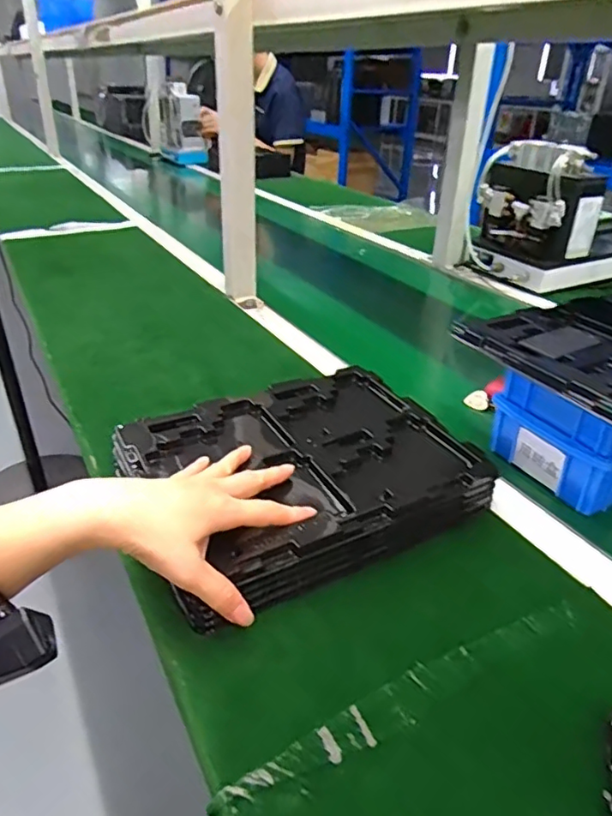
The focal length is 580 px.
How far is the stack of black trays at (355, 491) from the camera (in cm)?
51.4
